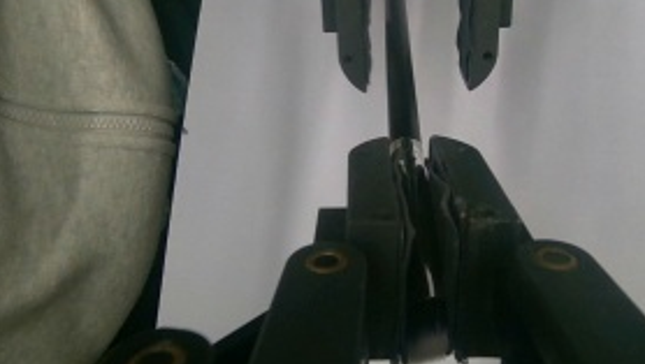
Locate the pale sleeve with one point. column 3, row 156
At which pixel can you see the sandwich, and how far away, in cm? I'd need a view that shows the sandwich, and this one doesn't.
